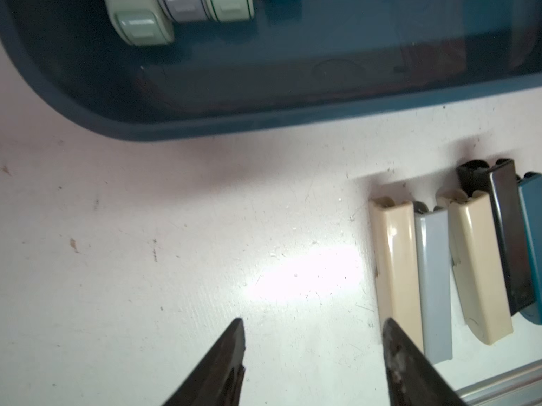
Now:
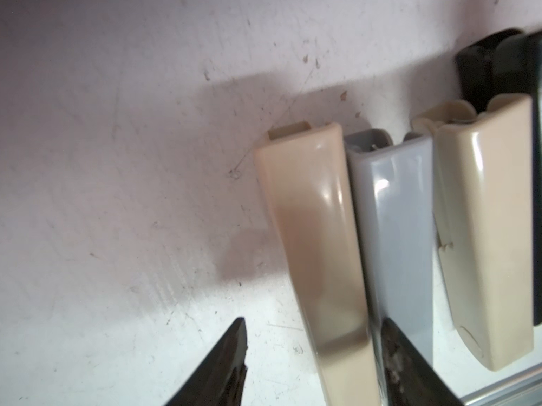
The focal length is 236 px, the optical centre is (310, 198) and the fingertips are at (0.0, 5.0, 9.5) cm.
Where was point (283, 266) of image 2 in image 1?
[369, 271]
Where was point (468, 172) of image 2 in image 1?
[465, 227]
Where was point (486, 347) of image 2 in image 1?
[485, 330]
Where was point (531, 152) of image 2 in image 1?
[494, 218]
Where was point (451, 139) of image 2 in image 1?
[456, 209]
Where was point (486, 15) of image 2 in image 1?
[470, 151]
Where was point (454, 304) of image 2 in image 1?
[463, 303]
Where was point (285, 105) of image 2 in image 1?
[378, 188]
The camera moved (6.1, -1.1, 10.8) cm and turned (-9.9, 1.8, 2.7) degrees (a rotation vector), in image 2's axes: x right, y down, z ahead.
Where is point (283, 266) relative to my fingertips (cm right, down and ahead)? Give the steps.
Match in image 1: (369, 271)
Lens distortion: small
Without the rotation = (369, 271) rotated by (9.9, -1.8, -2.7) degrees = (361, 225)
Parallax in x = 361 − 283 = 78 px
Pixels from centre = 361 − 310 = 51 px
Depth = (focal length × move right − pixels from centre × move ahead) / parallax = (236 × 6.1 − 51 × 10.8) / 78 = (1439.6 − 550.8) / 78 = 888.8 / 78 = 11.4 cm
Right of the camera ≈ -1.3 cm
Down from the camera ≈ 3.1 cm
From the fingertips = (right, down, depth) − fingertips = (-1.3, 3.1, 11.4) − (0.0, 5.0, 9.5) = (-1.3, -1.9, 1.9) cm
Would the fingertips close on that exact spot? no
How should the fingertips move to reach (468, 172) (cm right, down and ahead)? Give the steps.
Match in image 1: (465, 227)
Lens distortion: small, but non-square pixels can throw off triangulation
Depth ≈ 8.4 cm
Right of the camera = (x − centre x) × depth / focal length = (468 − 310) × 8.4 / 236 = 5.6 cm
Down from the camera = (y − centre y) × depth / focal length = (172 − 198) × 8.4 / 236 = -0.9 cm
From the fingertips = (right, down, depth) − fingertips = (5.6, -0.9, 8.4) − (0.0, 5.0, 9.5) = (5.6, -5.9, -1.1) cm
Would the fingertips close on that exact spot? no
